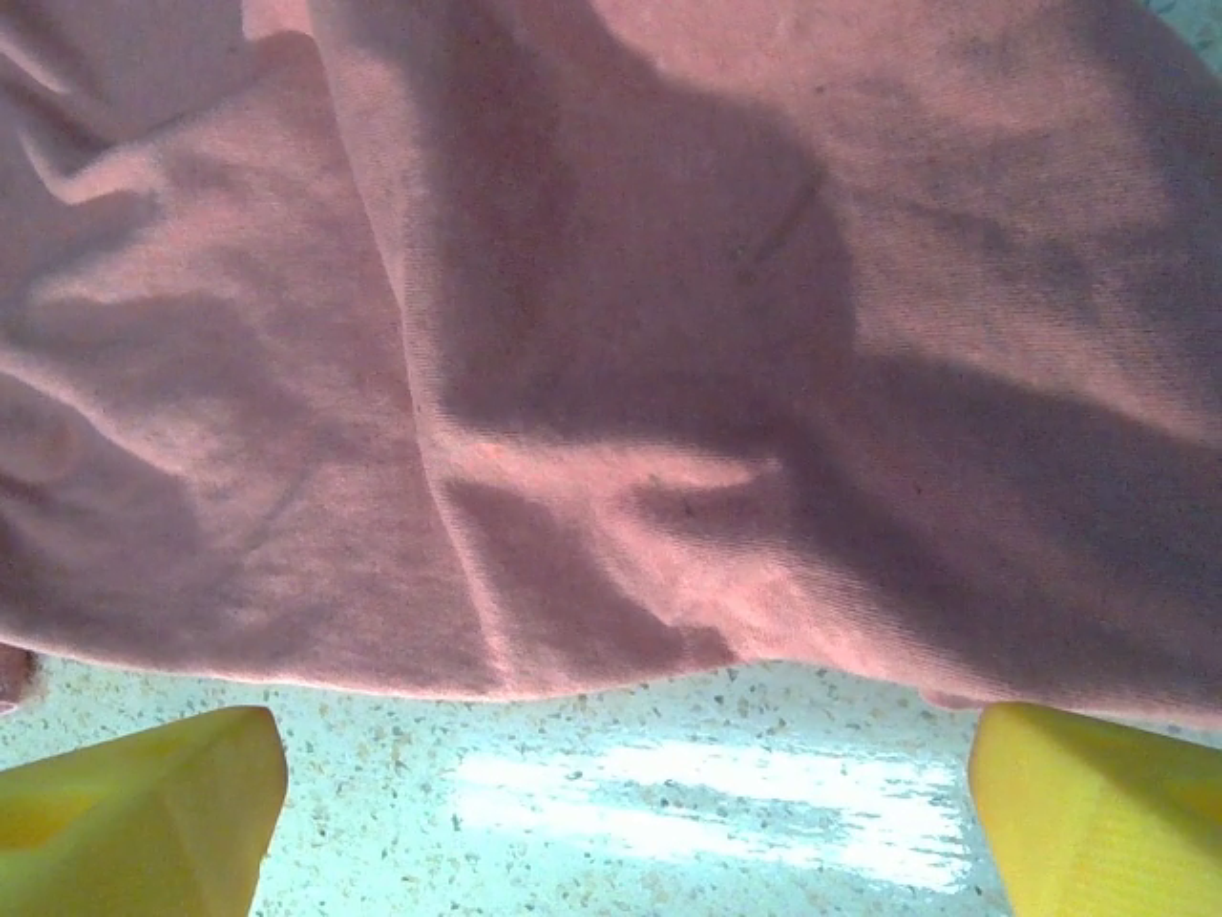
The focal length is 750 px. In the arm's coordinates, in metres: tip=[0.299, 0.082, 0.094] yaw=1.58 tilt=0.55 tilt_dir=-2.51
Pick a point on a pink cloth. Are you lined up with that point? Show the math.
Pink cloth: pixel (478, 348)
Where the gripper would land: (735, 622)
Error right in the image ≈ -0.057 m
Error up in the image ≈ 0.061 m
Image right, in the arm's axes = (cos(yaw), sin(yaw)) = (cos(1.58), sin(1.58)) = (-0.009, 1.000)
Image up, in the arm's axes = (-sin(yaw), cos(yaw)) = (-1.000, -0.009)
Move = error right × image right + error up × image up = -0.057 × (-0.009, 1.000) + 0.061 × (-1.000, -0.009) = (-0.060, -0.058) m
Target = tip + move = (0.299, 0.082) + (-0.060, -0.058) = (0.239, 0.024) m
Length of the move = √((-0.060)² + (-0.058)²) = 0.083 m
Lined up (within 0.02 m)? 0.083 ≥ 0.02, so no
